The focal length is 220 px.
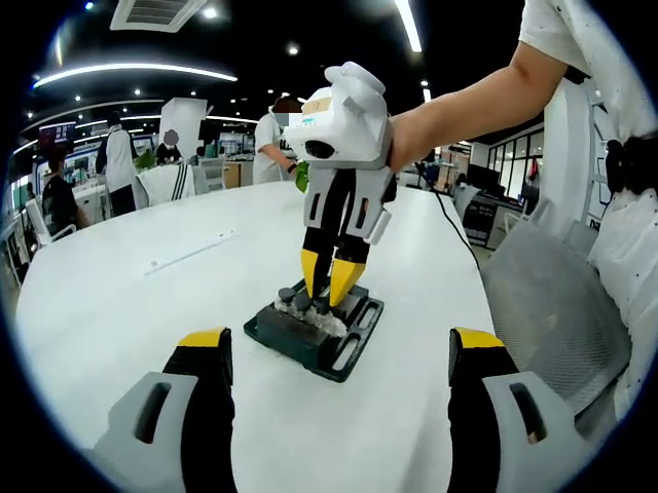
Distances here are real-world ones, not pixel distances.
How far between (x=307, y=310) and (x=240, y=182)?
4.692 metres

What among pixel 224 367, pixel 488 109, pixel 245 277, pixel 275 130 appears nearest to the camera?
pixel 224 367

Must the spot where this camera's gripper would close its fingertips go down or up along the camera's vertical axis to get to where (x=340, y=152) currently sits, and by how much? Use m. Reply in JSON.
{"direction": "up", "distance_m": 0.124}

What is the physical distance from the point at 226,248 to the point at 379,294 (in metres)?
0.345

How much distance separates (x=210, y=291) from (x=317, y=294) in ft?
0.673

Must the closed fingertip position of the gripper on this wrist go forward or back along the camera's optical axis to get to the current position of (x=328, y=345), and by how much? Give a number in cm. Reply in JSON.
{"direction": "forward", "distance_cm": 8.4}

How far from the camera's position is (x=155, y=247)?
40.3 cm

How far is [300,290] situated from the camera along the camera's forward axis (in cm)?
32.0

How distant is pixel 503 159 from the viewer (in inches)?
169.79

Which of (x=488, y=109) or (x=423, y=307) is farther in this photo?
(x=423, y=307)

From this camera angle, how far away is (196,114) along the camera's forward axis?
404.0 centimetres

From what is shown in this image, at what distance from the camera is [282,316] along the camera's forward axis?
21.4cm

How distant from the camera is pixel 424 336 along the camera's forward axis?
25.5 centimetres

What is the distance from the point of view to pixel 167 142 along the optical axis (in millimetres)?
2498

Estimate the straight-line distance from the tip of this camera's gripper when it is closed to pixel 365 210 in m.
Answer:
0.110

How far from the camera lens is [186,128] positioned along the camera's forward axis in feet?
12.881

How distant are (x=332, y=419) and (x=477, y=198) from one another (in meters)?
3.118

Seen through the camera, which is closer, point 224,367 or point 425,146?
point 224,367

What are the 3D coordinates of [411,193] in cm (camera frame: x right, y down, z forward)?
(56.5, -33.8, 152.7)

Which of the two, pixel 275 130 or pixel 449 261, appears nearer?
pixel 449 261

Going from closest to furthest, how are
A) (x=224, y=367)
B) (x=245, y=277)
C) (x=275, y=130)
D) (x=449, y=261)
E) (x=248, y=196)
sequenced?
(x=224, y=367) < (x=245, y=277) < (x=449, y=261) < (x=248, y=196) < (x=275, y=130)

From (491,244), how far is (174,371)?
132.59 inches

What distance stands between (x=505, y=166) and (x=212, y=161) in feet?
21.080

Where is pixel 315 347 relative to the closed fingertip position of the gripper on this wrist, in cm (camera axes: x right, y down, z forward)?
(-2.3, 4.5, 7.1)

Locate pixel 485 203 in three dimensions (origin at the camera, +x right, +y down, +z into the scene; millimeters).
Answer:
(2052, -479, 2437)

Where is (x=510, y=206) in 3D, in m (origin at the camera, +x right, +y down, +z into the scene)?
(2.392, -0.438, 2.246)

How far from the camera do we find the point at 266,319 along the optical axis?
0.693 feet
